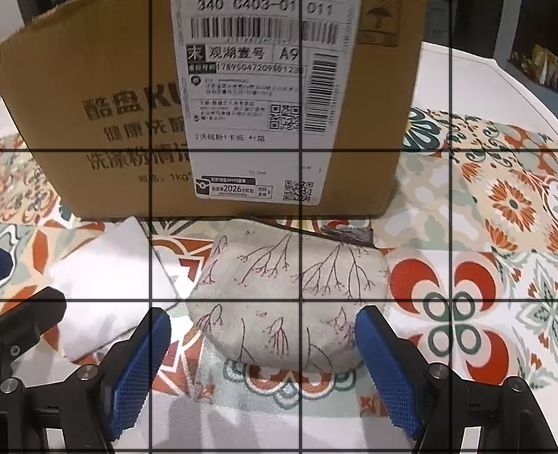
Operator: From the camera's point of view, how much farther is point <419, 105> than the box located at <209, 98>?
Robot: 16.5 centimeters
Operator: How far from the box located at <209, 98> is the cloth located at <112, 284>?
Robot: 12.5 centimeters
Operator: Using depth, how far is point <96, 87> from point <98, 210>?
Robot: 10.3 centimeters
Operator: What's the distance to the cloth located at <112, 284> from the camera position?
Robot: 16.4 centimeters
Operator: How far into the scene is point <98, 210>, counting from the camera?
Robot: 18.8 centimeters
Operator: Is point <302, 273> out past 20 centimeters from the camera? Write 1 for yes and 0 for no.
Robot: 0
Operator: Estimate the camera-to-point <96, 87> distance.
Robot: 11.4 centimeters
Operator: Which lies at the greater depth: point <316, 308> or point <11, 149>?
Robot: point <11, 149>
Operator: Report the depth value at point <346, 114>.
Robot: 13.0 centimeters
